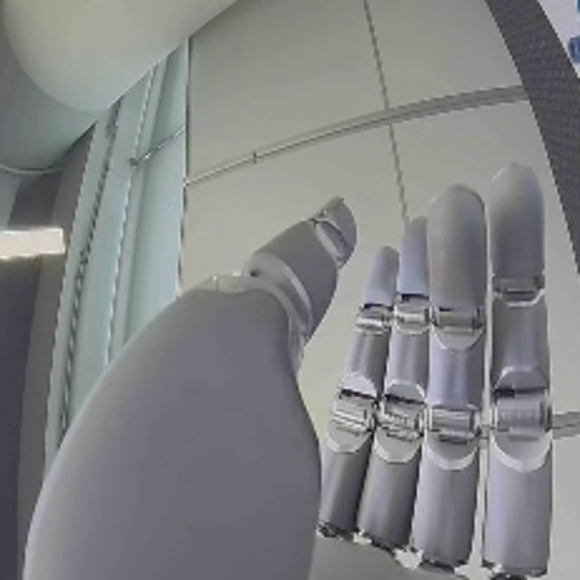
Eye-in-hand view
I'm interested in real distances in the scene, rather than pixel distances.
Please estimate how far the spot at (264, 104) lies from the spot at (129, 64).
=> approx. 2.2 ft
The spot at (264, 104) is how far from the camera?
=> approx. 5.1 ft
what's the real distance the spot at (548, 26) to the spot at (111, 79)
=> approx. 5.9 ft
